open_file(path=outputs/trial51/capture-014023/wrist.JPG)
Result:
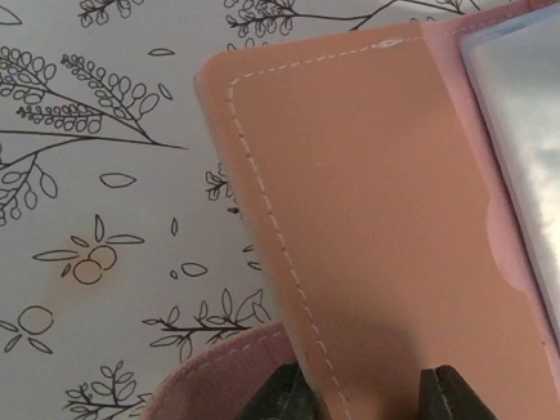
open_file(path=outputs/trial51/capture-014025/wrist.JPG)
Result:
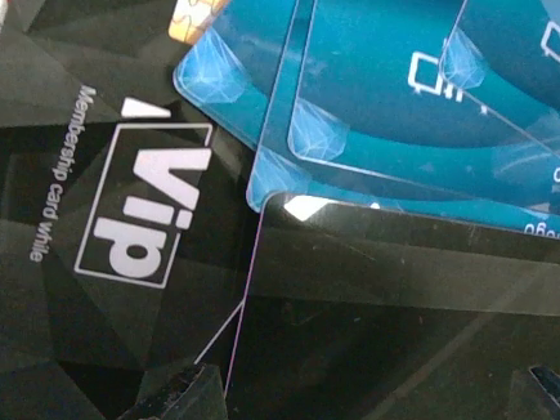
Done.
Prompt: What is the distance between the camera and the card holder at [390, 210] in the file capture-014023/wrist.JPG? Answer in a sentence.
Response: The distance from the camera to the card holder at [390, 210] in the file capture-014023/wrist.JPG is 4.0 inches.

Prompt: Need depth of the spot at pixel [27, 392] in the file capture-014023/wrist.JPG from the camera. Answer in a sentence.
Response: The distance between the lens and the spot at pixel [27, 392] in the file capture-014023/wrist.JPG is 4.5 inches.

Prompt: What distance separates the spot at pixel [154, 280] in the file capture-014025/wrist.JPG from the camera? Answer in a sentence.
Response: The distance from the camera to the spot at pixel [154, 280] in the file capture-014025/wrist.JPG is 4.0 inches.

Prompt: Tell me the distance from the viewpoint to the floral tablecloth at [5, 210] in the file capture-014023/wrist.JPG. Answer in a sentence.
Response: The distance from the camera to the floral tablecloth at [5, 210] in the file capture-014023/wrist.JPG is 4.5 inches.

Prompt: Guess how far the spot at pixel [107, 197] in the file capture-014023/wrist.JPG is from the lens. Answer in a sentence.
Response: The camera sees the spot at pixel [107, 197] in the file capture-014023/wrist.JPG at a depth of 4.6 inches.

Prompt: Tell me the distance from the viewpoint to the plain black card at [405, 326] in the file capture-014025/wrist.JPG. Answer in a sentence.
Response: The estimated depth of the plain black card at [405, 326] in the file capture-014025/wrist.JPG from the camera is 4.5 inches.

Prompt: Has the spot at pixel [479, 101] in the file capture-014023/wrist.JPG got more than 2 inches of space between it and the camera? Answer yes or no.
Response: yes

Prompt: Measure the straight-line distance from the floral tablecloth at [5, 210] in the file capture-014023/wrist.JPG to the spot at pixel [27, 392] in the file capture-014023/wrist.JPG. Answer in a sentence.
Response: The segment joining the floral tablecloth at [5, 210] in the file capture-014023/wrist.JPG and the spot at pixel [27, 392] in the file capture-014023/wrist.JPG has a length of 1.4 inches.

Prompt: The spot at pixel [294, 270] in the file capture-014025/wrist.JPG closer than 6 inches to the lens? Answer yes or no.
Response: yes

